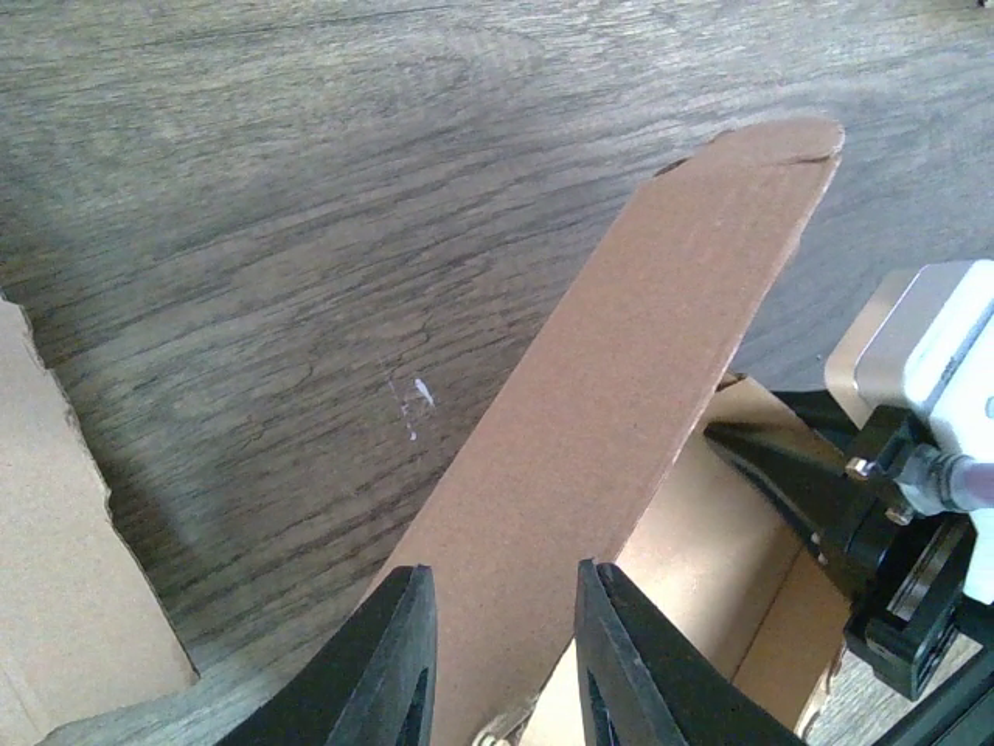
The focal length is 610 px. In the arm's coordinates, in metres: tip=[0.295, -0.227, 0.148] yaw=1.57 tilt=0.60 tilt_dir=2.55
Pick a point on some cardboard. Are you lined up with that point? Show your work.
Cardboard: pixel (87, 641)
Going straight down, the gripper lands at: (435, 541)
Gap right in the image ≈ -0.086 m
Gap up in the image ≈ -0.036 m
Image right, in the arm's axes = (cos(yaw), sin(yaw)) = (cos(1.57), sin(1.57)) = (0.001, 1.000)
Image up, in the arm's axes = (-sin(yaw), cos(yaw)) = (-1.000, 0.001)
Move = gap right × image right + gap up × image up = -0.086 × (0.001, 1.000) + (-0.036) × (-1.000, 0.001) = (0.036, -0.086) m
New position = tip + move = (0.295, -0.227) + (0.036, -0.086) = (0.331, -0.313) m
Distance to move = √(0.036² + (-0.086)²) = 0.093 m
Lined up (within 0.02 m)? 0.093 ≥ 0.02, so no
